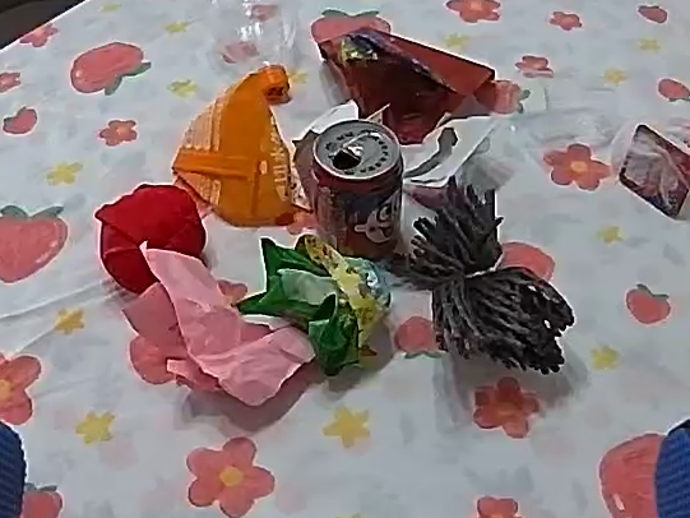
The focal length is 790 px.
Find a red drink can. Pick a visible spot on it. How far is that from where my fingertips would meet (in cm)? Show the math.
Where the fingertips would meet: pixel (346, 428), depth ≈ 12.9 cm
Red drink can: pixel (357, 163), depth ≈ 52.6 cm
Forward = object depth − fingertip depth = 52.6 − 12.9 = 39.7 cm
Right of the fingertips ≈ 1.1 cm
Down from the fingertips ≈ -6.9 cm
Straight-line distance = √(forward² + right² + down²) = √(39.7² + 1.1² + (-6.9)²) = 40.3 cm
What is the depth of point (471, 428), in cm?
48.6
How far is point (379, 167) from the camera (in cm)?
52.3
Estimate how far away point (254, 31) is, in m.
0.769
